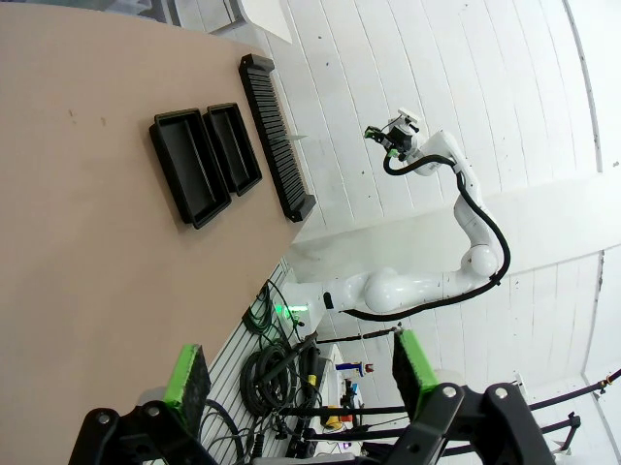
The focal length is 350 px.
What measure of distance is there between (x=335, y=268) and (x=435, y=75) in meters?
1.384

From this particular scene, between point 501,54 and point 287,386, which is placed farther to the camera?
point 501,54

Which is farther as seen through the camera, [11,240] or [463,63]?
[463,63]

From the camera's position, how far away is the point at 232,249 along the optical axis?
67.7cm

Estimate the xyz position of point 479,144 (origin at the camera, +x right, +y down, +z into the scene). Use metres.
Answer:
(1.030, -0.549, 1.885)

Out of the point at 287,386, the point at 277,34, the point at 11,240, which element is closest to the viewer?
the point at 11,240

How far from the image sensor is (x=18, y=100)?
0.884ft

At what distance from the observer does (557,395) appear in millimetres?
2324

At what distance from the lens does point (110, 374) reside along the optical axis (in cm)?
34.4

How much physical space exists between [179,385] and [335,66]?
2102mm

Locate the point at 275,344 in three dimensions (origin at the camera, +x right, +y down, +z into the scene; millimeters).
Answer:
(-101, 329, 1026)

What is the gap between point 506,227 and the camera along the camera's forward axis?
78.12 inches

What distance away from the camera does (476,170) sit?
1946 millimetres

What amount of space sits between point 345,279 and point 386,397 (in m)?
2.059

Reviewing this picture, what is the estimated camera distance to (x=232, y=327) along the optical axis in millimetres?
620

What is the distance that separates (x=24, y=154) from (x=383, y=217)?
2061mm

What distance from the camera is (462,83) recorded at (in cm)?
177.4

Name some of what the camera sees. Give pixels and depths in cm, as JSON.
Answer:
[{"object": "trays", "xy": [189, 168], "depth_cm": 58.4}]
